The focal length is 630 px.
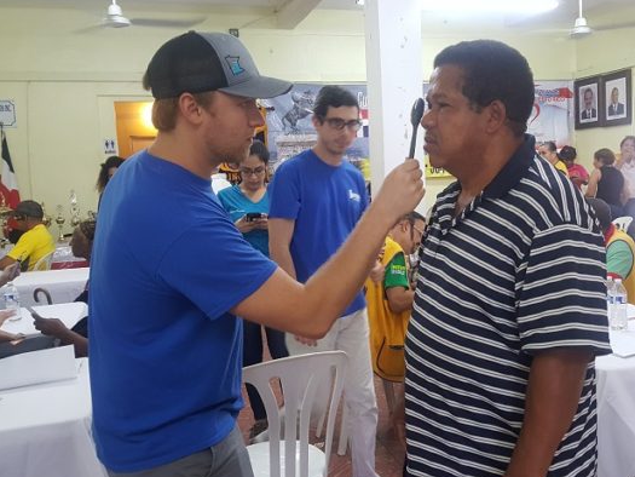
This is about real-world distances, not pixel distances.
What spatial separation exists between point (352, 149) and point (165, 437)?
688 cm

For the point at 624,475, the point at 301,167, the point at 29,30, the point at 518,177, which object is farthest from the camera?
the point at 29,30

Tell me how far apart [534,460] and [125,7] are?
284 inches

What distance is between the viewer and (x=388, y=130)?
3.93 meters

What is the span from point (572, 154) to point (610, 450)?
6.09m

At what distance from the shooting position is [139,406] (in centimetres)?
114

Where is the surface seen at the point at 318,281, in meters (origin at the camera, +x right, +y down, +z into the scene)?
(0.00, 0.07, 1.07)

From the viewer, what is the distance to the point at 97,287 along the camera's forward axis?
3.85ft

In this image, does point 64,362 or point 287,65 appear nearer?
point 64,362

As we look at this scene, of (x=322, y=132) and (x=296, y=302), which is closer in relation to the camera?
(x=296, y=302)

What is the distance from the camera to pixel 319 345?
2.53 m

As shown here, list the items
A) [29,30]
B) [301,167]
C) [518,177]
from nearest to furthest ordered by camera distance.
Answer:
[518,177] → [301,167] → [29,30]

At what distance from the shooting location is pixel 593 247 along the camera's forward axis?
96 cm

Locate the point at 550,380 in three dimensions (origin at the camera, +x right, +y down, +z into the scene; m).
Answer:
(0.37, 0.23, 0.97)

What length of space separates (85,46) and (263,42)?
78.2 inches

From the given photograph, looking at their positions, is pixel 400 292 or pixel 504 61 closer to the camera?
pixel 504 61

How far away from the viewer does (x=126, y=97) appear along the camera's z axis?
24.2 feet

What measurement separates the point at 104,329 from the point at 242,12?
22.6ft

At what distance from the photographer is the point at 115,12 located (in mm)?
5398

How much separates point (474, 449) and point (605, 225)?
204cm

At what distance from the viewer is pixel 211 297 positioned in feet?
3.39

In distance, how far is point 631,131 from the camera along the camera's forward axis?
7.71 m

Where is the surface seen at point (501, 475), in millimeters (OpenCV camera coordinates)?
(322, 414, 1077)
